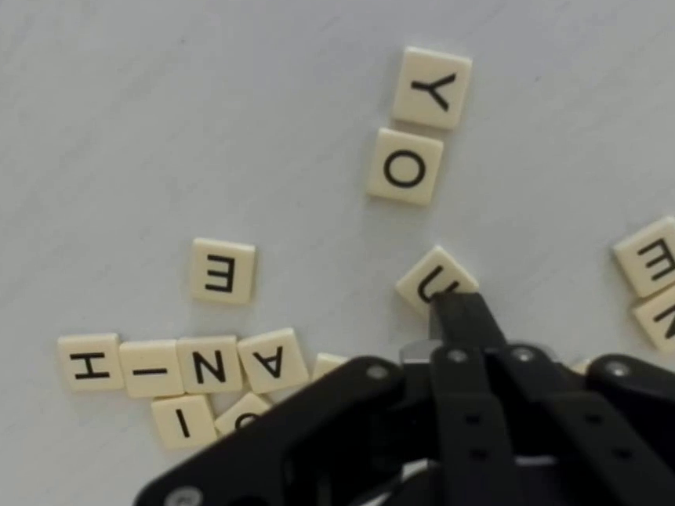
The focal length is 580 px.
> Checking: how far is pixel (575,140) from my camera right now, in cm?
I'd estimate 15.8 centimetres.
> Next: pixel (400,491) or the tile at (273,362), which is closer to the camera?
That's pixel (400,491).
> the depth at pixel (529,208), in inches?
Pixel (529,208) sits about 6.5 inches away.
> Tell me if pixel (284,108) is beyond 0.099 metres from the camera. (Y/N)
Y
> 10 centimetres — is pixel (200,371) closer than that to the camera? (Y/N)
N
